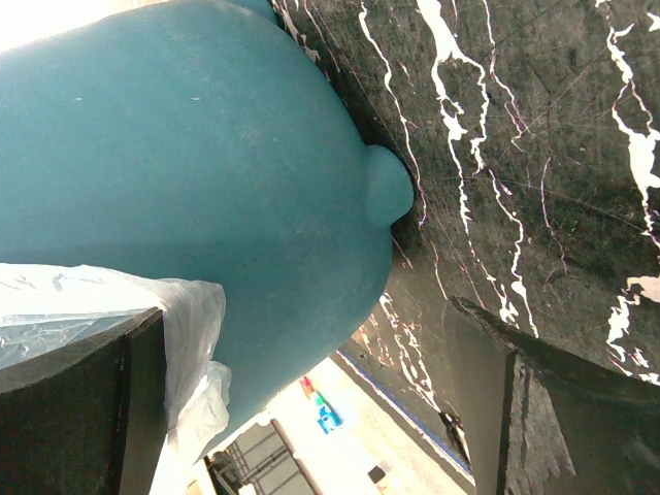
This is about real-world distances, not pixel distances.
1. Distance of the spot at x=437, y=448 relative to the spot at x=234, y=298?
31.7cm
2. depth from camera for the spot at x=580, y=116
11.5cm
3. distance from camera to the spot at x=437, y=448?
40.5cm
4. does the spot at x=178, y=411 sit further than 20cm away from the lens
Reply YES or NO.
NO
